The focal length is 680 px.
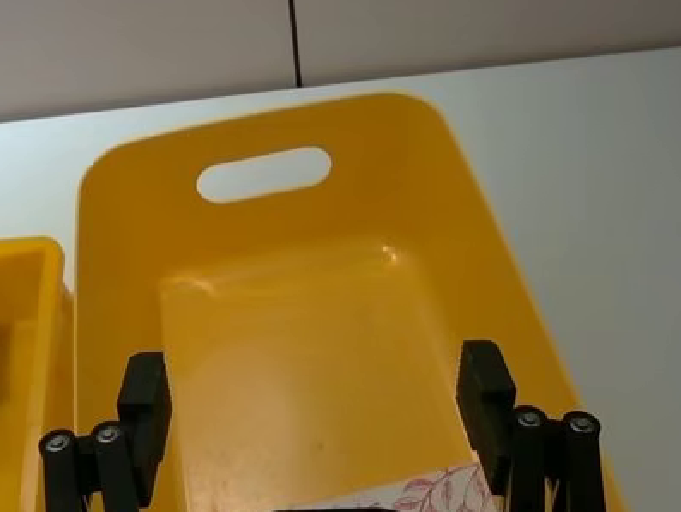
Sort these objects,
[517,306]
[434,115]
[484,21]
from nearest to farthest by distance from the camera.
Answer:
[517,306], [434,115], [484,21]

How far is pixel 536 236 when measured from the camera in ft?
1.629

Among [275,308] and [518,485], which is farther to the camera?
[275,308]

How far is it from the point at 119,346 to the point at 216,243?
112 millimetres

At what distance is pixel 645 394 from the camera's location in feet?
1.385

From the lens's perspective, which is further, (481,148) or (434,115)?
(481,148)

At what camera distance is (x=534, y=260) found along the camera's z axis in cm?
48.3

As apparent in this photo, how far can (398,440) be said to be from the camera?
39.7cm

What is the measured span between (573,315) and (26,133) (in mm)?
452

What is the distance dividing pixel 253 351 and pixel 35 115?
0.311m

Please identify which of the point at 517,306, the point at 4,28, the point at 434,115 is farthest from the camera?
the point at 4,28

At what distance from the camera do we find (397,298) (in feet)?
1.507

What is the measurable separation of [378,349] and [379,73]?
0.271 meters

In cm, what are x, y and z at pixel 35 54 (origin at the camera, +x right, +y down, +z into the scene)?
(-24.0, -15.9, 52.2)

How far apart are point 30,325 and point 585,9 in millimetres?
497

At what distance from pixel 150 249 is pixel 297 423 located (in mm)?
146

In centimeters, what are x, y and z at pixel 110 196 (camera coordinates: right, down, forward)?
(-13.2, -3.4, 38.1)

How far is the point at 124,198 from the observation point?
1.286ft

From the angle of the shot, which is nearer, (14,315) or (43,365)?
(43,365)

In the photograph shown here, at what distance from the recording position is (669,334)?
449 mm

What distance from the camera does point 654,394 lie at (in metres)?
0.422

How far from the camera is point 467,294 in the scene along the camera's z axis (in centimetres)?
39.0

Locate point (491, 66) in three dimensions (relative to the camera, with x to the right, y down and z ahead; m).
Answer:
(0.131, -0.165, 0.613)
